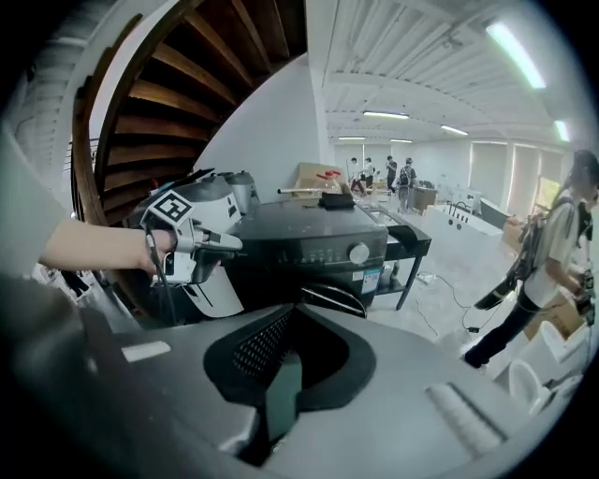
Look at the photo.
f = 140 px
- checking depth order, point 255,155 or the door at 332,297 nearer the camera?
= door at 332,297
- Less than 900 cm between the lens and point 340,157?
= Yes
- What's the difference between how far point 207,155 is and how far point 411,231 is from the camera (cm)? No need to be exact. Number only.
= 64
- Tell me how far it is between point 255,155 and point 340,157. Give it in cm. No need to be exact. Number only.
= 464
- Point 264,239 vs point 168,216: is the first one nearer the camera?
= No
